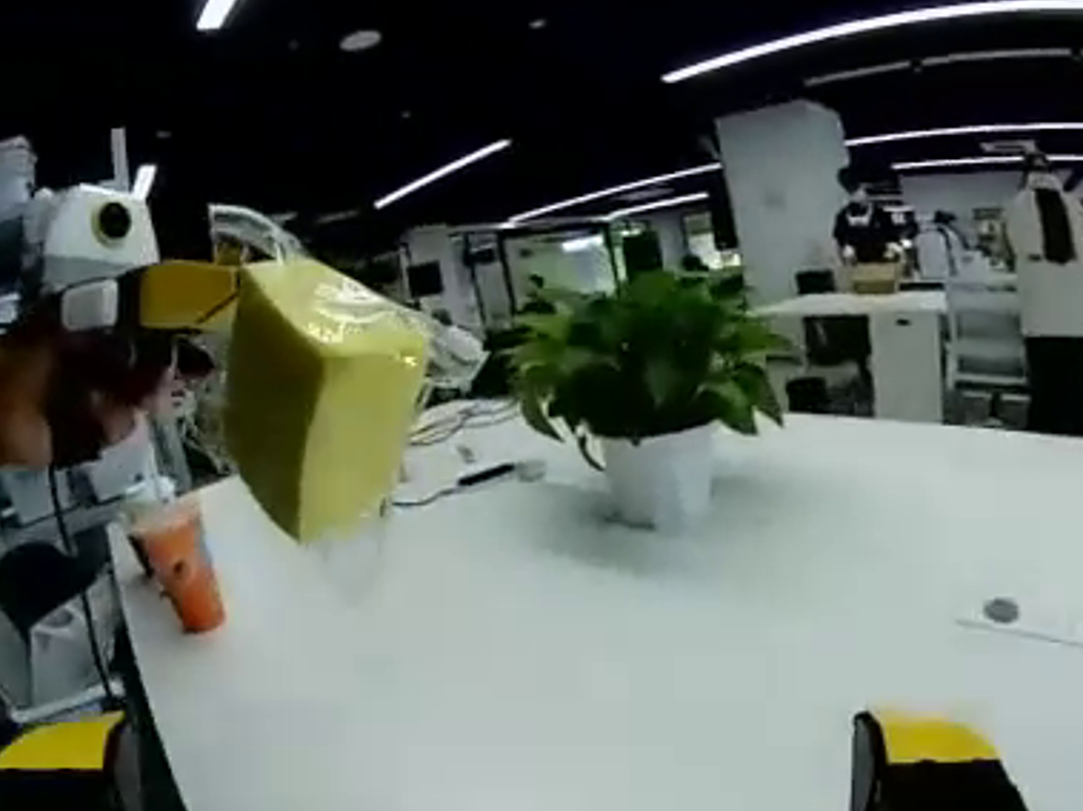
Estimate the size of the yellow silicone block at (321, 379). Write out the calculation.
True size: about 8.7 cm
Endpoints: (291, 533), (342, 278)
Apparent size = sqrt((342 - 291)^2 + (533 - 278)^2) = 260 px
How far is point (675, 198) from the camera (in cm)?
526.5
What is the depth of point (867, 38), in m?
3.04
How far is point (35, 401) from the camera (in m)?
0.26
